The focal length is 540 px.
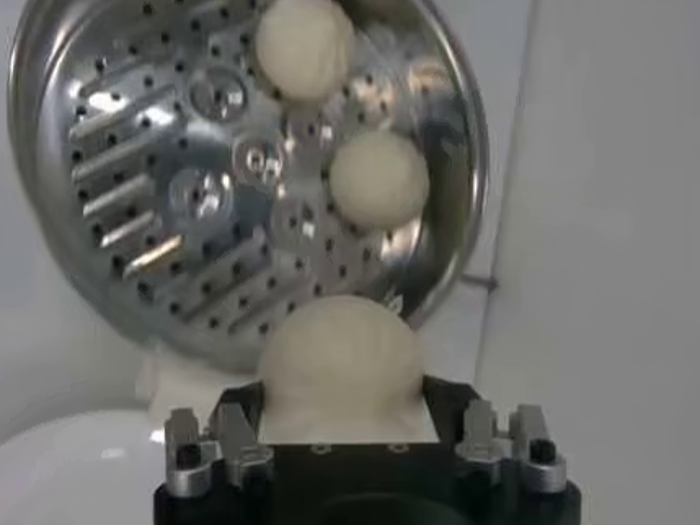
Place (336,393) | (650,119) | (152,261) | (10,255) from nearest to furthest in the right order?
1. (336,393)
2. (152,261)
3. (10,255)
4. (650,119)

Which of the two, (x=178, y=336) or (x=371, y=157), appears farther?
(x=371, y=157)

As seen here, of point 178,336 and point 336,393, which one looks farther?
point 178,336

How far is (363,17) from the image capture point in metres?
0.405

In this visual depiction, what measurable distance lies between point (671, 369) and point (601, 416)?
2.75 inches

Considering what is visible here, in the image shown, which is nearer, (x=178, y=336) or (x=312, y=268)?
(x=178, y=336)

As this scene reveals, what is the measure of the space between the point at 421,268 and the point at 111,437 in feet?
0.963

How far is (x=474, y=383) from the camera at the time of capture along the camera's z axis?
23.78 inches

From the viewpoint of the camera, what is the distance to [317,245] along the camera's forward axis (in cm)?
39.7

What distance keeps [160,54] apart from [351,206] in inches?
6.62

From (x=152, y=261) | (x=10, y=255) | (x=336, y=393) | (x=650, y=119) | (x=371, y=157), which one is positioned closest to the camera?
(x=336, y=393)

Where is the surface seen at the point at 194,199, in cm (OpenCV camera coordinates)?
(-10.6, -4.3, 36.3)

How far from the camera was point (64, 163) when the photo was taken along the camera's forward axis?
32.6 cm

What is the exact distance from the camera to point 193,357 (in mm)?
296

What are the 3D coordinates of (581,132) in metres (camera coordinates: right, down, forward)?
(0.255, -0.143, 0.607)

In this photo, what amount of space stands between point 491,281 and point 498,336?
0.065 meters

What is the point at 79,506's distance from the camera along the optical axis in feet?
1.407

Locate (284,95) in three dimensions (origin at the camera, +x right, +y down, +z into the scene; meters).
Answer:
(-0.048, -0.122, 0.393)

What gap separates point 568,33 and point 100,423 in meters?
0.668

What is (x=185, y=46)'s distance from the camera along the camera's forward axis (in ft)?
1.220

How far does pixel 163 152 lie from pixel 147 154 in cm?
1.1

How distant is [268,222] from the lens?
38.3 cm

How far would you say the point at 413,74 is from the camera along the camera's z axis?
0.410 metres
